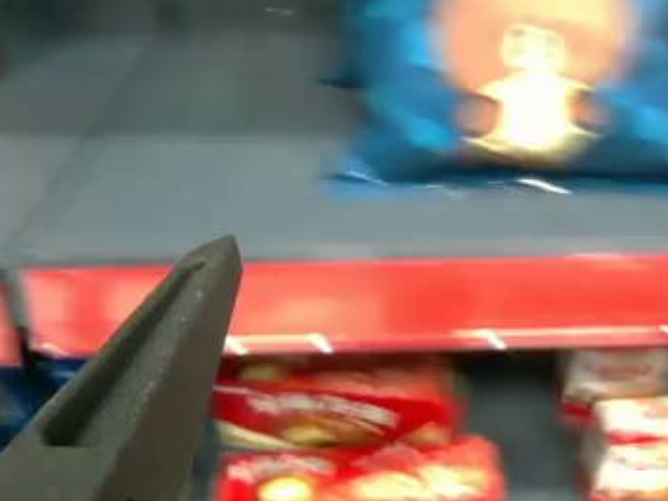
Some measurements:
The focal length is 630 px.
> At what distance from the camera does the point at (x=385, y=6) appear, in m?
~0.293 m
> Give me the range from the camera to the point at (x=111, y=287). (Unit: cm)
~31.8 cm
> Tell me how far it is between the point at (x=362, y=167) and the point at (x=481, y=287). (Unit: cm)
~9.1 cm
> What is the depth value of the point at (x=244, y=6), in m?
~0.521 m
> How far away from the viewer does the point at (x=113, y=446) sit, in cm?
~8.0 cm
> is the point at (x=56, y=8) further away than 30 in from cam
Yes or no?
no
